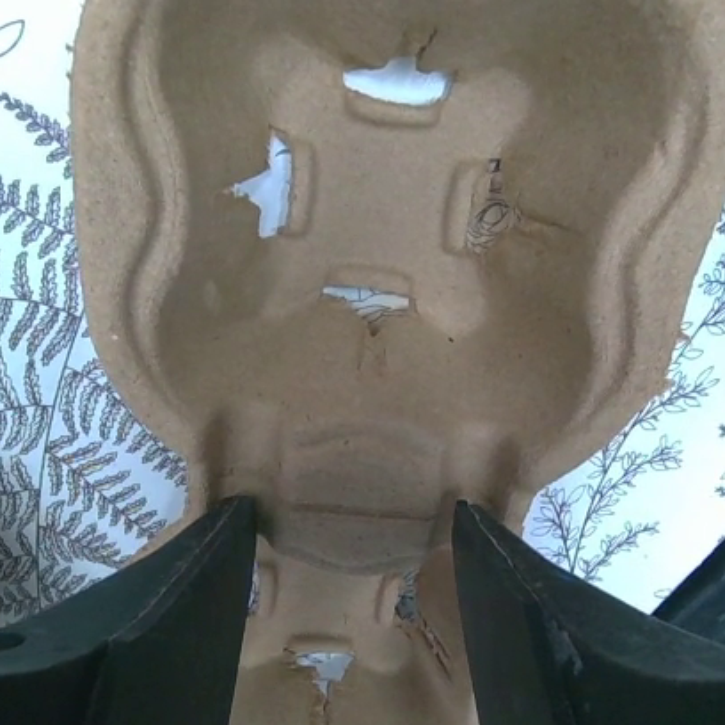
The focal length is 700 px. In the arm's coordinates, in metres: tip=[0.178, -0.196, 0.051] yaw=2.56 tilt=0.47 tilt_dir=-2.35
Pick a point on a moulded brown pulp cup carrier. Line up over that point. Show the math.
Moulded brown pulp cup carrier: pixel (583, 123)
Spot straight below the gripper: (352, 517)
Error right in the image ~ 0.041 m
Error up in the image ~ 0.077 m
Image right, in the arm's axes = (cos(yaw), sin(yaw)) = (cos(2.56), sin(2.56)) = (-0.836, 0.549)
Image up, in the arm's axes = (-sin(yaw), cos(yaw)) = (-0.549, -0.836)
Move = error right * image right + error up * image up = 0.041 * (-0.836, 0.549) + 0.077 * (-0.549, -0.836) = (-0.077, -0.042) m
Goal = tip + move = (0.178, -0.196) + (-0.077, -0.042) = (0.101, -0.238) m
Distance to move = sqrt((-0.077)**2 + (-0.042)**2) = 0.088 m
Lined up before moving (within 0.02 m)? 0.088 >= 0.02, so no
